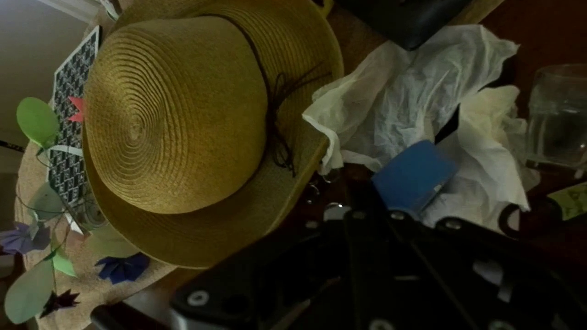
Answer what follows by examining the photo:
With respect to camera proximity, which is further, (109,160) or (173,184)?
(109,160)

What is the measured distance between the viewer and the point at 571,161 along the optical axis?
0.203 m

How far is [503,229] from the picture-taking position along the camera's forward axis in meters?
0.213

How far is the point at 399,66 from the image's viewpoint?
0.903ft

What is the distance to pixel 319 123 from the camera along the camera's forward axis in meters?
0.270

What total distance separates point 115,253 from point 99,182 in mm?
92

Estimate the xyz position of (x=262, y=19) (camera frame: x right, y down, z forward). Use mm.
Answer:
(-32, -142, 325)

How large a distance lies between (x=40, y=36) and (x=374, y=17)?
1706 mm

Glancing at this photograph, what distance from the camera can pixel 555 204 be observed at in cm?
19.7

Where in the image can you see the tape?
(415,174)

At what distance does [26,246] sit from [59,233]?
4.5cm

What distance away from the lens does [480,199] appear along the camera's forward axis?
21.8 cm

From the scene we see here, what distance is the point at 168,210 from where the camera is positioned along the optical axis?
0.298m

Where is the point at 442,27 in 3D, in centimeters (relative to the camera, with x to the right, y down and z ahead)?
(11.0, -10.5, 25.3)

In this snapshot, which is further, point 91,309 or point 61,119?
point 61,119

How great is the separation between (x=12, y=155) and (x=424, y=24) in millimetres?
2184

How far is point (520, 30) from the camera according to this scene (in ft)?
0.823

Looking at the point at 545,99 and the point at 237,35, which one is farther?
the point at 237,35

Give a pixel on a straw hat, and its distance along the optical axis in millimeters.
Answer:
(183, 114), 250 millimeters
